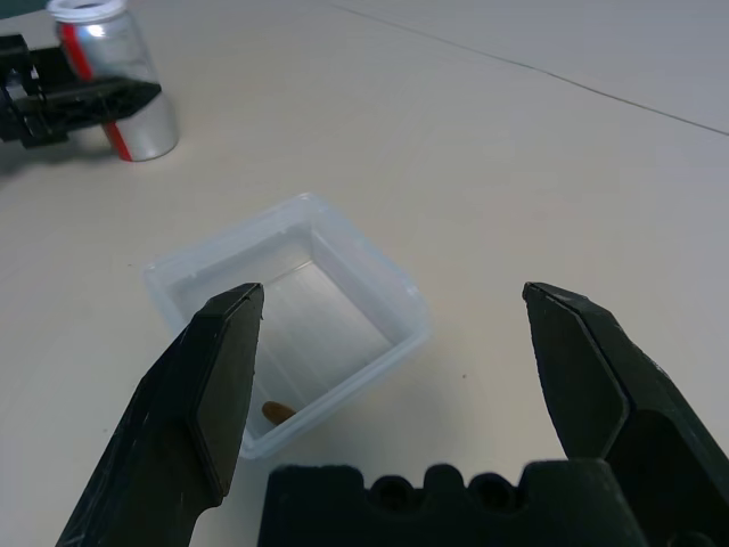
Depth-wise, which is further back, the small brown pill at (276,409) or pixel (42,164)? Reply in plain English.
In terms of distance to the camera, between the small brown pill at (276,409) and pixel (42,164) the larger belongs to pixel (42,164).
Camera-to-pixel (497,393) range in cm? Round it. Reply in plain English.
Pixel (497,393) sits 22 cm from the camera.
How long would a straight line from the small brown pill at (276,409) to pixel (42,164) be in cm? Round it. Reply in plain English.
Straight-line distance, the small brown pill at (276,409) to pixel (42,164): 33 cm.
How far off is pixel (72,332) from whoever took this picture in cm? Round it. Reply in plain English.
From the lens, pixel (72,332) is about 26 cm away.
How far does the camera sit from pixel (531,235) in cm? Round it. Reply in plain English.
The image puts pixel (531,235) at a depth of 30 cm.
the depth at pixel (149,29) in cm? Round it. Reply in plain English.
From where the picture was taken, pixel (149,29) is about 64 cm away.
Of pixel (227,248) and pixel (17,184), which has the smaller depth? Reply in plain English.
In this photo, of pixel (227,248) and pixel (17,184), the one closer to the camera is pixel (227,248).
